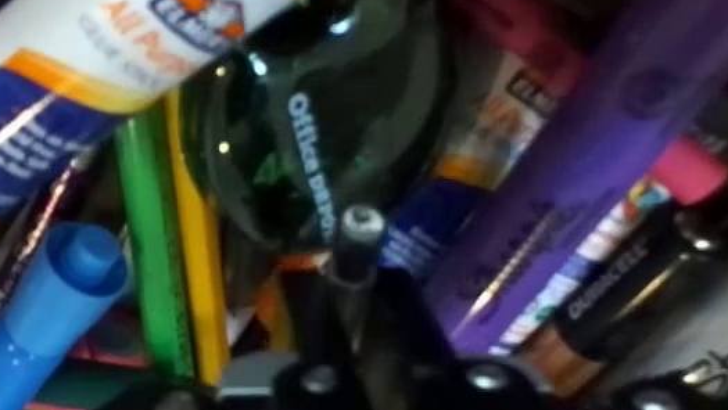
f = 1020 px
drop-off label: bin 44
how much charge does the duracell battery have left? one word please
unknown
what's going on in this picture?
a gripper is poised over a cluttered pile of school and office supplies, including glue sticks, markers, pencils and a battery.
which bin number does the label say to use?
bin 44
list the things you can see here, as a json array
["glue sticks", "purple marker", "blue marker", "green pencil", "yellow pencil", "duracell battery", "dark shiny office depot item", "gripper"]
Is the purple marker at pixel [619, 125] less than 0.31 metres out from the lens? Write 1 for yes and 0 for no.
1
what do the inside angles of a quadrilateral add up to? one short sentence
they add up to 360 degrees.
